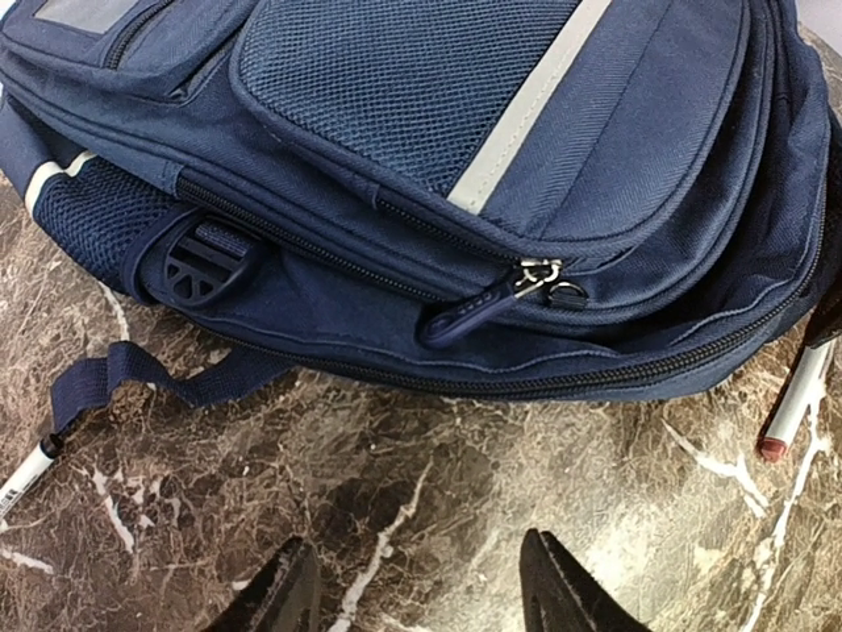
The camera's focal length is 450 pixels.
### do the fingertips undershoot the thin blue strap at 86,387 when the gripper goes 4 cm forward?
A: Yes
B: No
A

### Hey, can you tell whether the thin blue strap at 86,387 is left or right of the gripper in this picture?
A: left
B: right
A

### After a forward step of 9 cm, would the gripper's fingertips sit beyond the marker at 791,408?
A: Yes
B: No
A

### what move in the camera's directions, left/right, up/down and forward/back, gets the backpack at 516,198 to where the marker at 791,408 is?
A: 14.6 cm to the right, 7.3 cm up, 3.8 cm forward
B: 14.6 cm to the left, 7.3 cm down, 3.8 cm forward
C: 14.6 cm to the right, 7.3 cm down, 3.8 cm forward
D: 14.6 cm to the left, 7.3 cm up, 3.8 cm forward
C

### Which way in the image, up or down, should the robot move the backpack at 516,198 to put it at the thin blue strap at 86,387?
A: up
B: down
B

